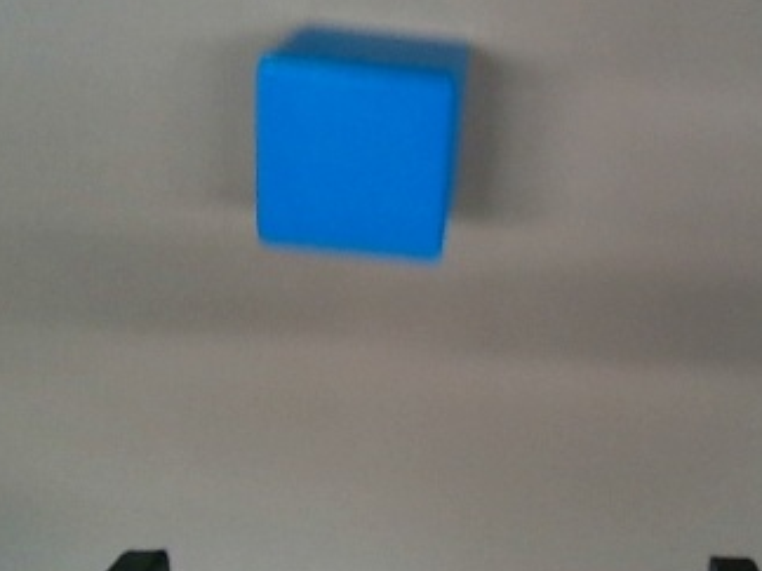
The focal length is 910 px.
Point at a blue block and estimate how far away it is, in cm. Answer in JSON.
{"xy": [358, 109], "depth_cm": 22.4}
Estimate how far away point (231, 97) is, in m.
0.276
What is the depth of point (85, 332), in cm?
31.1
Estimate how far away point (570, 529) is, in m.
0.341
